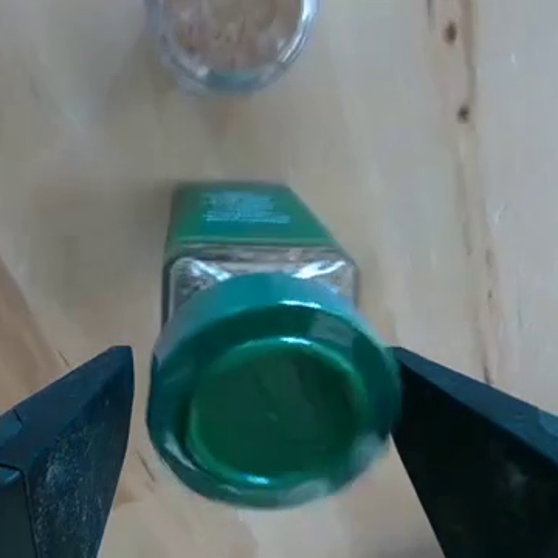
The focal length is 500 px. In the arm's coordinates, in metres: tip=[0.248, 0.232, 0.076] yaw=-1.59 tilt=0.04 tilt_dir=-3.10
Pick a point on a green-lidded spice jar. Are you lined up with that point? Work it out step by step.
Green-lidded spice jar: at (273, 403)
Going straight down, the gripper lands at: (260, 366)
Gap right in the picture ≈ 0.000 m
Gap up in the picture ≈ 0.007 m (measured parallel to the ground, though from here the point appears below the landing spot)
Picture right, in the arm's axes = (cos(yaw), sin(yaw)) = (cos(-1.59), sin(-1.59)) = (-0.019, -1.000)
Picture up, in the arm's axes = (-sin(yaw), cos(yaw)) = (1.000, -0.019)
Move = gap right × picture right + gap up × picture up = 0.000 × (-0.019, -1.000) + 0.007 × (1.000, -0.019) = (0.007, 0.000) m
New position = tip + move = (0.248, 0.232) + (0.007, 0.000) = (0.255, 0.232) m
Length of the move = √(0.007² + 0.000²) = 0.007 m
Lined up (within 0.02 m)? 0.007 < 0.02, so yes
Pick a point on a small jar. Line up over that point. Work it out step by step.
Small jar: at (231, 41)
Going straight down, the gripper lands at: (260, 366)
Gap right in the picture ≈ -0.007 m
Gap up in the picture ≈ 0.066 m
Picture right, in the arm's axes = (cos(yaw), sin(yaw)) = (cos(-1.59), sin(-1.59)) = (-0.019, -1.000)
Picture up, in the arm's axes = (-sin(yaw), cos(yaw)) = (1.000, -0.019)
Move = gap right × picture right + gap up × picture up = -0.007 × (-0.019, -1.000) + 0.066 × (1.000, -0.019) = (0.066, 0.006) m
New position = tip + move = (0.248, 0.232) + (0.066, 0.006) = (0.314, 0.238) m
Length of the move = √(0.066² + 0.006²) = 0.066 m
Lined up before moving (within 0.02 m)? 0.066 ≥ 0.02, so no
